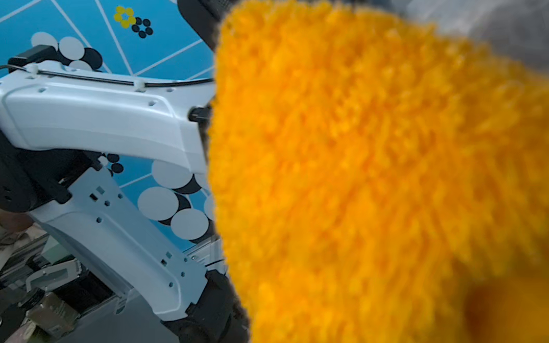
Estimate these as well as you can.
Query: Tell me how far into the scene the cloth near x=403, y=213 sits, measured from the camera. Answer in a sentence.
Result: I'd say 1.8 in.
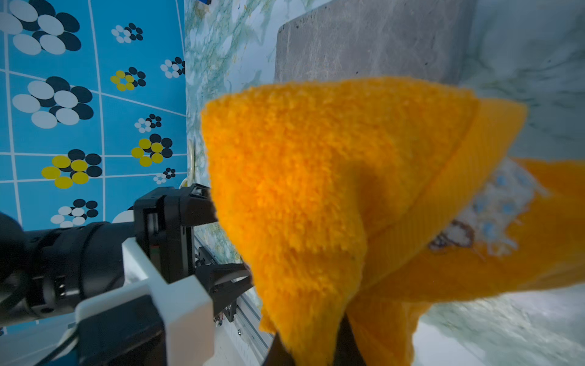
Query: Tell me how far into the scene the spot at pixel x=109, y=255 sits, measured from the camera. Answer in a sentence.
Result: I'd say 5.8 in.
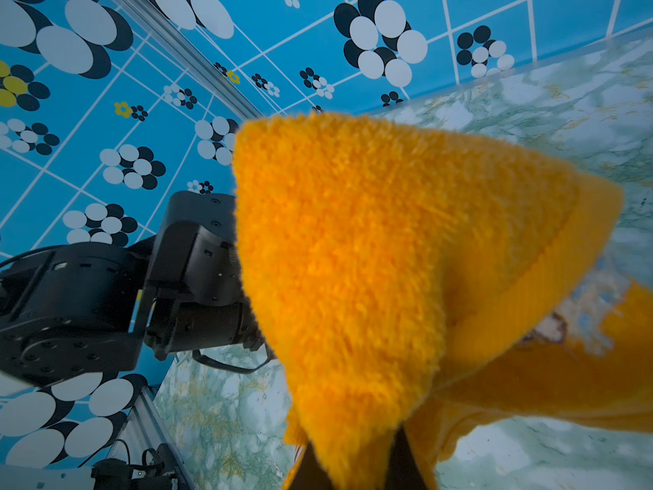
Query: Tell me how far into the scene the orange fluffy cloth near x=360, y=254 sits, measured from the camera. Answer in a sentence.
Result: I'd say 2.0 in.
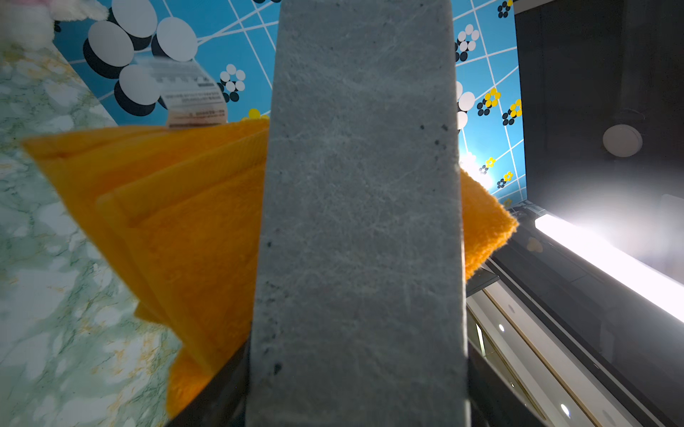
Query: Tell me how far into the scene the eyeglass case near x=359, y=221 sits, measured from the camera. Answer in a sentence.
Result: I'd say 3.1 in.
